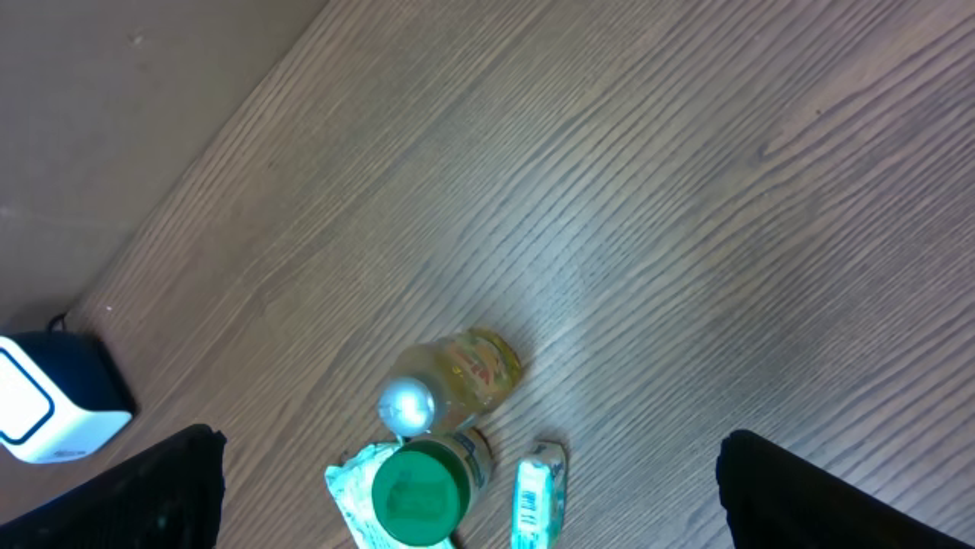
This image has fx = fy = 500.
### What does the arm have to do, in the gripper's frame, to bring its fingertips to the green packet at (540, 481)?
right: 3.9 centimetres, down: 20.4 centimetres, forward: 18.1 centimetres

